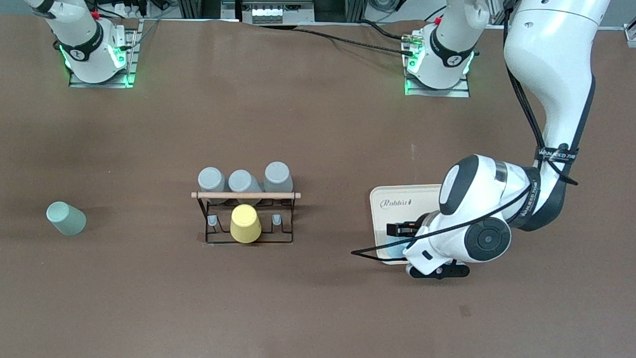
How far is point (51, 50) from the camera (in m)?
1.287
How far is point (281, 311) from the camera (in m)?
1.049
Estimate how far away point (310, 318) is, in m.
1.041
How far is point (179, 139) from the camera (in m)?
1.209
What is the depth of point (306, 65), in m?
1.279
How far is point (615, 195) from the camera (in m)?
1.151
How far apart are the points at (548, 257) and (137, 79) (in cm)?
127.9
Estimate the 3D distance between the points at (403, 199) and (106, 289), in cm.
83.1
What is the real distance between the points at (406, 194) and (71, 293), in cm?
93.3
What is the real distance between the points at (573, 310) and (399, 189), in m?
0.525
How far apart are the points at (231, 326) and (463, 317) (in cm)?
58.5
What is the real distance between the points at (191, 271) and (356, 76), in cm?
77.9
